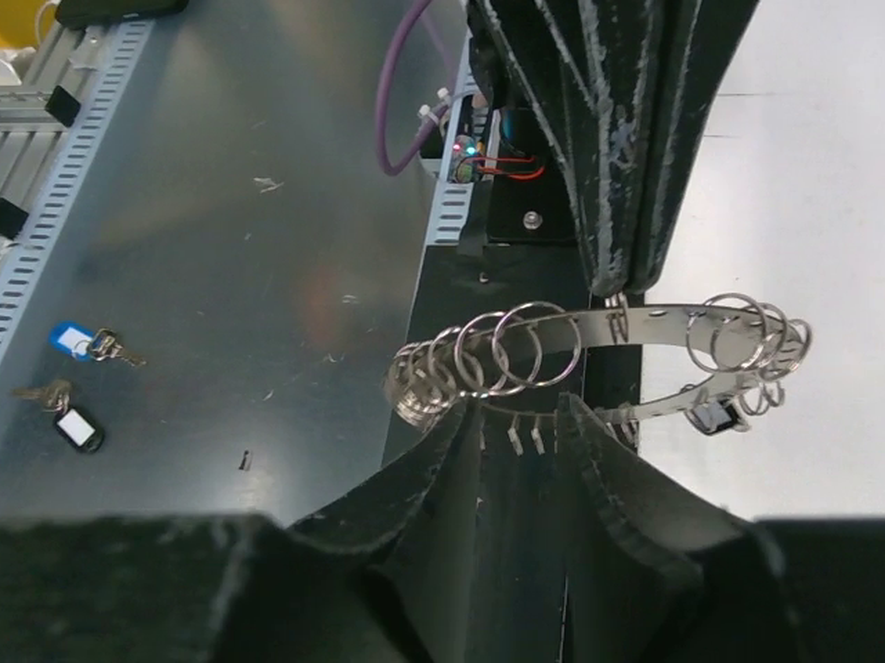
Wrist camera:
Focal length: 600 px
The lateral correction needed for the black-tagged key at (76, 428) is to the left.
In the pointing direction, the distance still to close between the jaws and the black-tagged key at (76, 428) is 141 mm.
